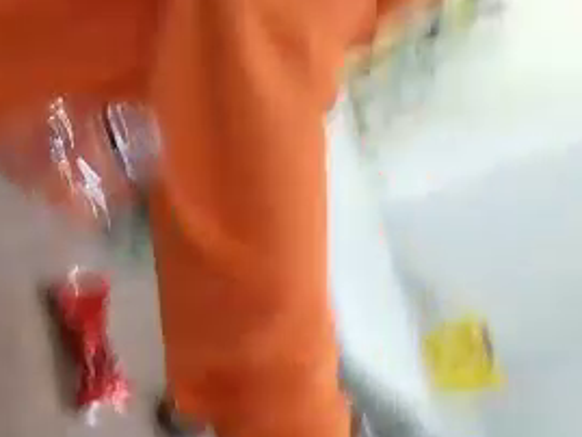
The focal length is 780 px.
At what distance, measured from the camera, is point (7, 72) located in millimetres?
614

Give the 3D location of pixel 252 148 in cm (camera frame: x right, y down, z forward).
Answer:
(-2.4, -4.5, 49.3)

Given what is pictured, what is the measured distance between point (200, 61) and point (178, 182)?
0.267 ft

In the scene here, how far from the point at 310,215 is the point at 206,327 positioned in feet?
0.319

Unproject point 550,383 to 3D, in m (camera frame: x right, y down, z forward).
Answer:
(1.221, 0.752, 3.480)

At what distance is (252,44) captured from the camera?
1.653ft

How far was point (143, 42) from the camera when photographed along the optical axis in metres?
0.598

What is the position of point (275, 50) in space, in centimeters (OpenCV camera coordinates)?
(-1.0, -11.2, 51.5)

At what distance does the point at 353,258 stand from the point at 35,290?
1.201 meters

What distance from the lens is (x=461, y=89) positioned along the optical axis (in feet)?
8.024

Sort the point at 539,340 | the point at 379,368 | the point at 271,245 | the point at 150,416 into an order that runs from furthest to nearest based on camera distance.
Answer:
the point at 539,340
the point at 379,368
the point at 150,416
the point at 271,245

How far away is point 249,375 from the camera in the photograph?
47.8 cm

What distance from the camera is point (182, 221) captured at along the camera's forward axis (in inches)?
19.47

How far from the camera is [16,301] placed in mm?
621

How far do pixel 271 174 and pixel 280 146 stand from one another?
0.019m

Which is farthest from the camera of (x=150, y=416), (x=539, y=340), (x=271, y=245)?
(x=539, y=340)

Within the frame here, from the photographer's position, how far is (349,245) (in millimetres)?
1815

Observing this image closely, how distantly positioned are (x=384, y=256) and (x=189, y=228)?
1.698 m

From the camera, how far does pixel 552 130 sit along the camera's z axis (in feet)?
7.451

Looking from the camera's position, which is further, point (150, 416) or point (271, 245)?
point (150, 416)

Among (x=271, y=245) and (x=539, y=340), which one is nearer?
(x=271, y=245)

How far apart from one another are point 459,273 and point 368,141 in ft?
2.230
